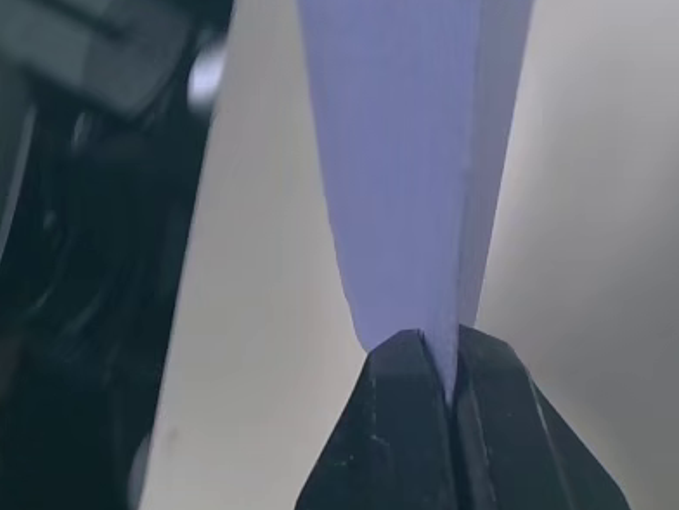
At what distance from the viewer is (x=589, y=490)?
0.064 meters

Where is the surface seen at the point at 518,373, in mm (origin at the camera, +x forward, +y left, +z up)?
(75, -20, -13)

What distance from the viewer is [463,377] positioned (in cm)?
7.5

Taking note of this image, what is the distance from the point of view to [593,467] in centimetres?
6.6

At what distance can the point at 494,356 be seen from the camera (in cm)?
7.8

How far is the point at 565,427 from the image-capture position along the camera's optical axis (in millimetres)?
69

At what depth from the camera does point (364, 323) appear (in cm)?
11.1

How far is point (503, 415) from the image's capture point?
69 millimetres

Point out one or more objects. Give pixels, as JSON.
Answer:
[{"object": "paper", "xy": [413, 89]}]

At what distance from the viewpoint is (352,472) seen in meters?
0.066

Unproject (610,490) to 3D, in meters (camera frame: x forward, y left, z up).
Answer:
(0.064, -0.027, -0.023)
